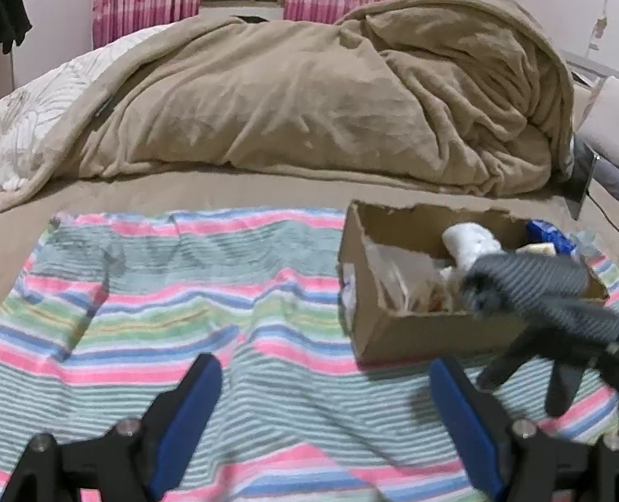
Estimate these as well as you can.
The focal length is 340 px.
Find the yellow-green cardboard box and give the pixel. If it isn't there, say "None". None
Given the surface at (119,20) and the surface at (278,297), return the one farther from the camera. surface at (119,20)
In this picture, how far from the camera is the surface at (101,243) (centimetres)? 27.0
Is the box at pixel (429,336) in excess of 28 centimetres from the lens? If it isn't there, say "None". no
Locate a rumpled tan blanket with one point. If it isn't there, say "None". (325,101)
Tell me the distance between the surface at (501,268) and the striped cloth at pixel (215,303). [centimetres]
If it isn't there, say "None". 21.2
